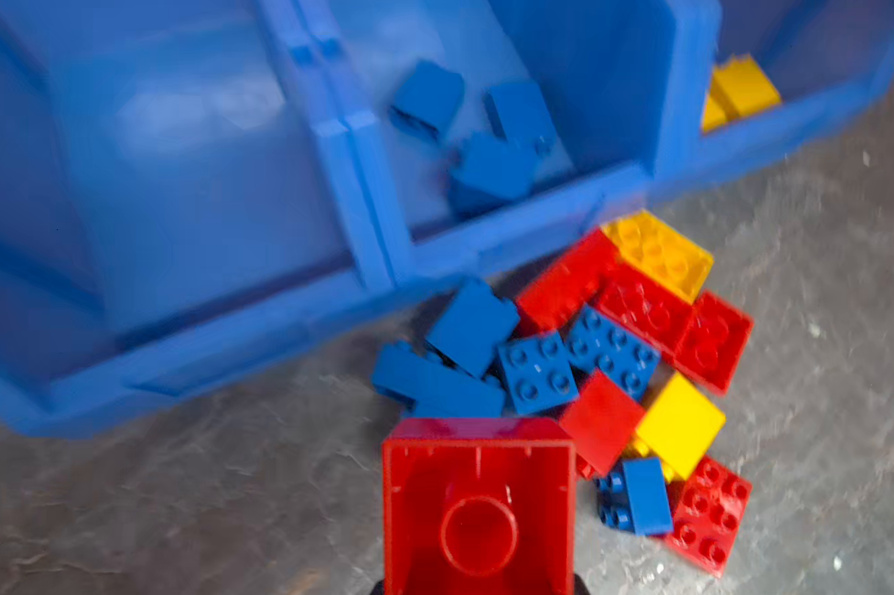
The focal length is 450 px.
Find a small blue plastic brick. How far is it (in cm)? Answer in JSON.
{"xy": [604, 345], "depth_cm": 24.8}
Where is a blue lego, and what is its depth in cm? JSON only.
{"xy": [478, 320], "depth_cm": 23.0}
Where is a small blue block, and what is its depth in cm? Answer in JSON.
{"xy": [429, 96], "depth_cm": 27.7}
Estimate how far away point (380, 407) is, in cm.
24.4
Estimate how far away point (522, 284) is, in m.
0.272
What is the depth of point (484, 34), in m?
0.314
